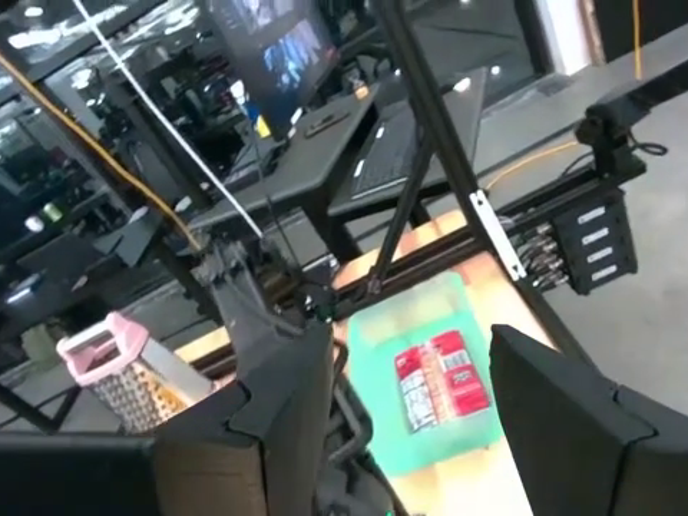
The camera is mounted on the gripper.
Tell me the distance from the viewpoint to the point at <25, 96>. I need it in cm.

312 cm

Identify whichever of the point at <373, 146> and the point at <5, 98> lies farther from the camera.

The point at <5, 98>

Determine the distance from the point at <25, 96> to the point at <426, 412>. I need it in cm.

357 cm

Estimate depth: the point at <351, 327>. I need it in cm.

77 cm

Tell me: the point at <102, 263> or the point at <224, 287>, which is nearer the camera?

The point at <224, 287>

